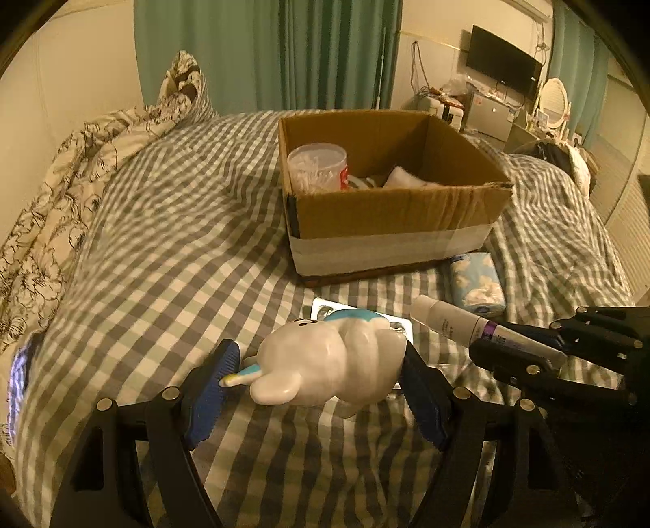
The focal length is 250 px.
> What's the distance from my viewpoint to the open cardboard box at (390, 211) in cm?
17.9 cm.
